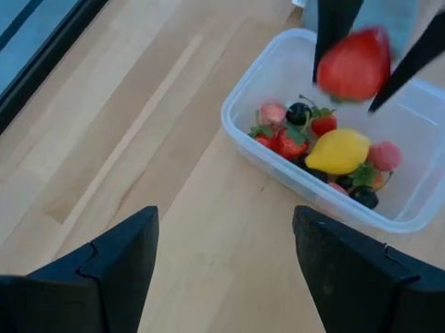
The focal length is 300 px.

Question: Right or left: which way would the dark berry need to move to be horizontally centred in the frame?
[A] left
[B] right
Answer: A

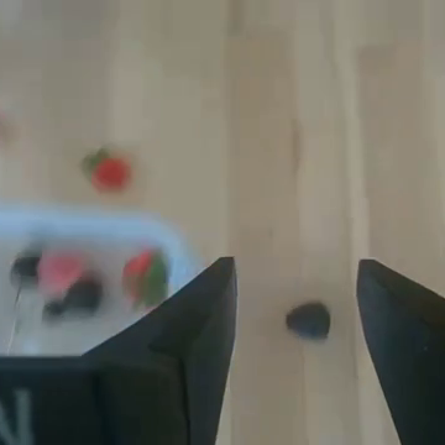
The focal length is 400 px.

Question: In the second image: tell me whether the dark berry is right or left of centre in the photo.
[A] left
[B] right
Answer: B

